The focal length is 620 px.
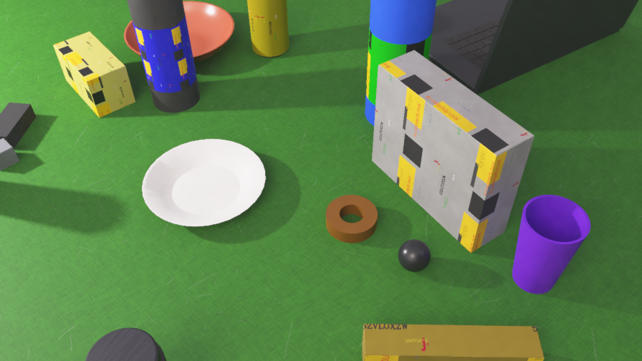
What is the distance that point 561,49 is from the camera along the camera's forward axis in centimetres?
105.8

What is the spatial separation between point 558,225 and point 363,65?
47.5 centimetres

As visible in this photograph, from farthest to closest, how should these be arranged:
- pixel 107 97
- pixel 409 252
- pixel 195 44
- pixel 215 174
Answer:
pixel 195 44 > pixel 107 97 > pixel 215 174 > pixel 409 252

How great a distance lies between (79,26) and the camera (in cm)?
116.7

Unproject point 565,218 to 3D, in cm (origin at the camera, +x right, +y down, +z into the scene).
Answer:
(28.0, 4.3, 71.0)

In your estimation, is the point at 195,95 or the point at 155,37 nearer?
the point at 155,37

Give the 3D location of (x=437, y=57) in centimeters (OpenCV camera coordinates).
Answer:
(20.0, -21.1, 106.4)

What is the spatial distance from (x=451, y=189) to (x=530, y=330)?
19.3 centimetres

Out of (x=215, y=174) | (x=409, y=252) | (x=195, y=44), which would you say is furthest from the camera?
(x=195, y=44)

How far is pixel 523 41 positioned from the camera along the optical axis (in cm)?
96.2

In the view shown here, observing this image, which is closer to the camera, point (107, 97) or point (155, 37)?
point (155, 37)

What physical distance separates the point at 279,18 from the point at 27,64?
452 mm

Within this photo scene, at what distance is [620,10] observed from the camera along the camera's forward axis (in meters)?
1.073

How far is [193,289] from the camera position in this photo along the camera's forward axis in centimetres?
74.8

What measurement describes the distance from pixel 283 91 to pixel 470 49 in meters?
0.337

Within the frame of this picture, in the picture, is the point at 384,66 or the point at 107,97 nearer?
the point at 384,66

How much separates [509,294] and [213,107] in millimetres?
536

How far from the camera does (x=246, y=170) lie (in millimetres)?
875

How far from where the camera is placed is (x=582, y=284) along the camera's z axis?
0.747m

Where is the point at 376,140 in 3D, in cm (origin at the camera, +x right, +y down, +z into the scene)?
(7.8, -5.6, 86.6)

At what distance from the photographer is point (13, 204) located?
848 mm

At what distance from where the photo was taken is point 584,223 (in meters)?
0.682

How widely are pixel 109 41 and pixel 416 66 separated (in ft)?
2.057
